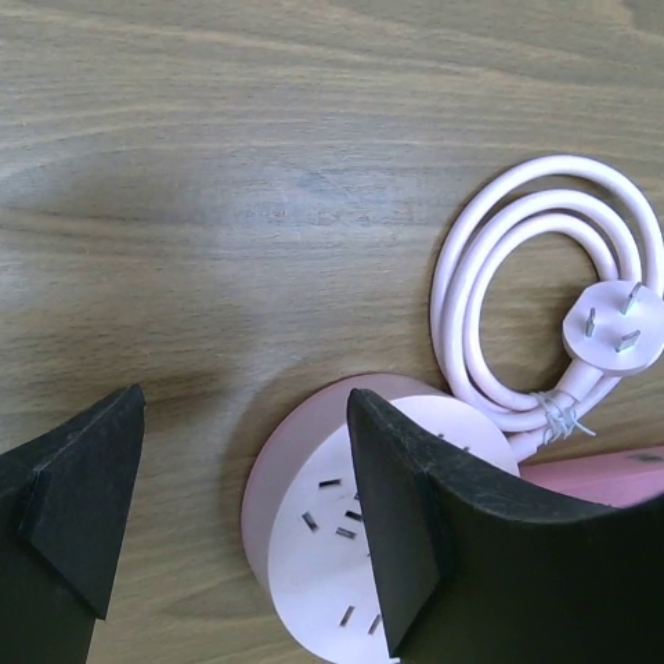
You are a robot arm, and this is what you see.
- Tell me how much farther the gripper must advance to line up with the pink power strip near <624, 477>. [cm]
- 1.1 centimetres.
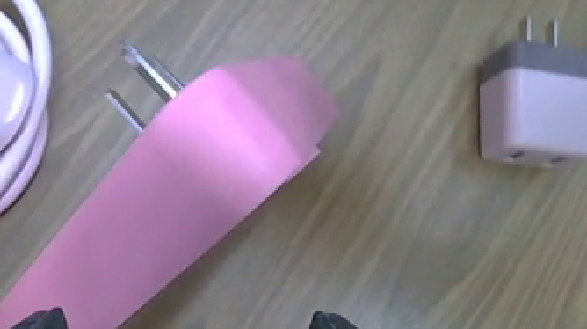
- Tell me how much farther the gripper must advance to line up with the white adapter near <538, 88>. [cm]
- 13.6 centimetres.
